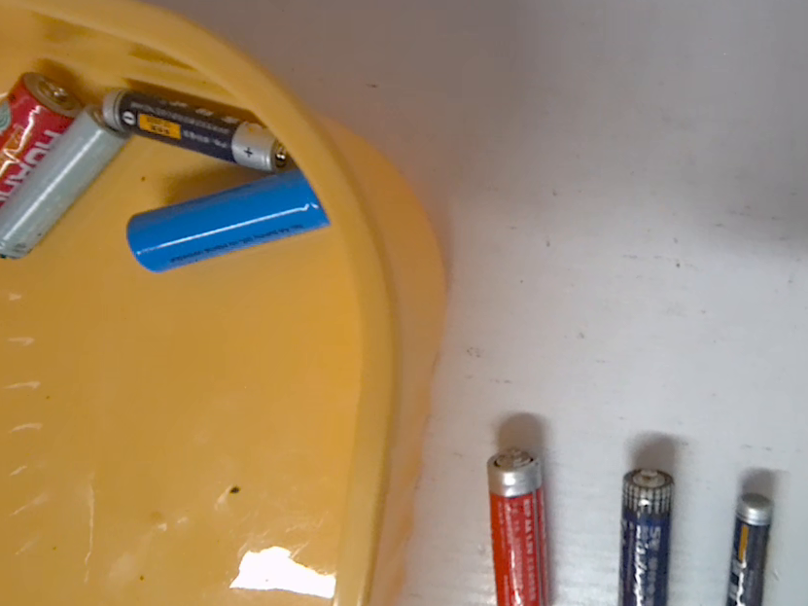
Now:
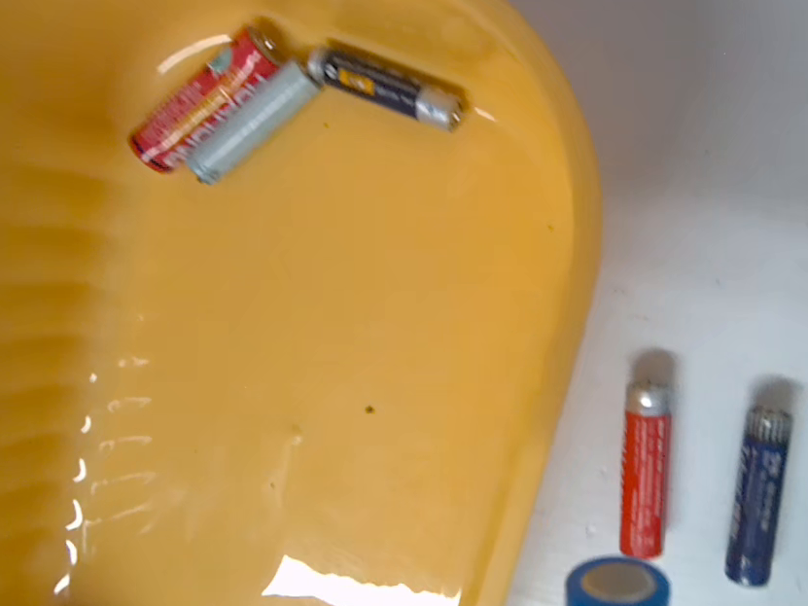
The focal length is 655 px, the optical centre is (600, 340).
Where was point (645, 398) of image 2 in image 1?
[507, 476]
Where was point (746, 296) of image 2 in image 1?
[615, 347]
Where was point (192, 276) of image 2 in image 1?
[17, 367]
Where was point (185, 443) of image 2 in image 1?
[38, 540]
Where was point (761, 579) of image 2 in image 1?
out of view
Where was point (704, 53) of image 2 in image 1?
[542, 77]
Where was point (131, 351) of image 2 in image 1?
out of view
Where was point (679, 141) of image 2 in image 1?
[524, 180]
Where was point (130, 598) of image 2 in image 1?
out of view
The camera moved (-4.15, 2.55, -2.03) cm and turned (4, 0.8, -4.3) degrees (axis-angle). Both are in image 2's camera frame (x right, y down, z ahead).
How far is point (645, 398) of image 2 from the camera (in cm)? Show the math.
In image 1: (507, 476)
Lens distortion: small, but non-square pixels can throw off triangulation
Depth by eye ≈ 18.5 cm
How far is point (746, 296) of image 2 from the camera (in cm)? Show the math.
In image 1: (615, 347)
Lens distortion: small
Corrected for the turn = (615, 347) rotated by (-4, -0.8, 4.3) degrees = (604, 394)
Parallax in x = 604 − 746 = -142 px
Pixels from centre = 604 − 600 = 4 px
Depth = (focal length × move right − pixels from centre × move ahead) ÷ parallax = (655 × (-4.15) − 4 × (-2.03)) ÷ (-142) = (-2718.25 − (-8.12)) ÷ (-142) = -2710.13 ÷ (-142) = 19.1 cm
